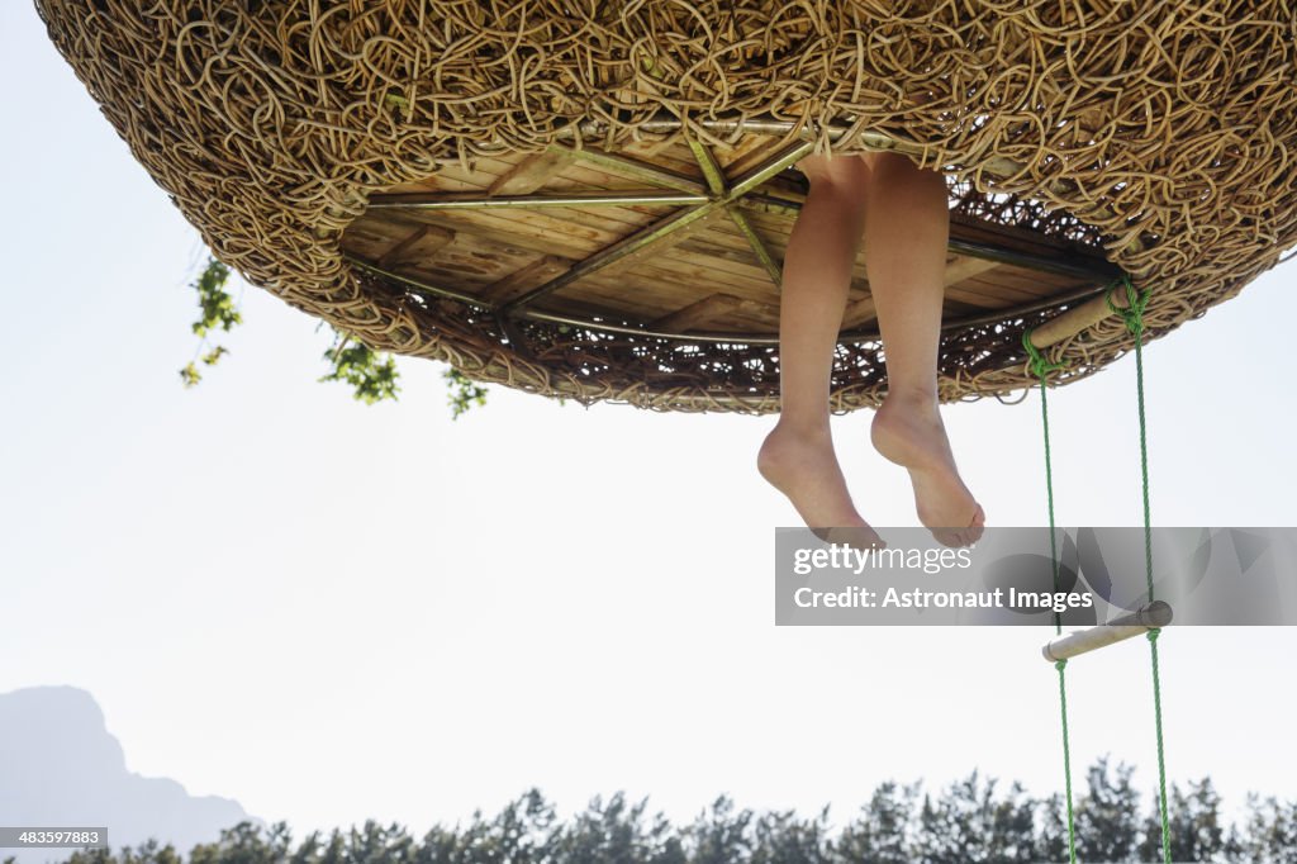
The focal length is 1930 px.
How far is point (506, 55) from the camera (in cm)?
196.5
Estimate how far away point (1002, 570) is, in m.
2.783
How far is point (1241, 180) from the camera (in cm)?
217.5
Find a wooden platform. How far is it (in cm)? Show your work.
Pixel: (664, 245)
Opposite edges: (354, 223), (1111, 270)
Apparent span = sqrt((1111 - 354)^2 + (270 - 223)^2) = 758 px
Real span ≈ 105.0 cm
Depth = focal length * real span / apparent span = 1930 * 105.0 / 758 = 267.3 cm
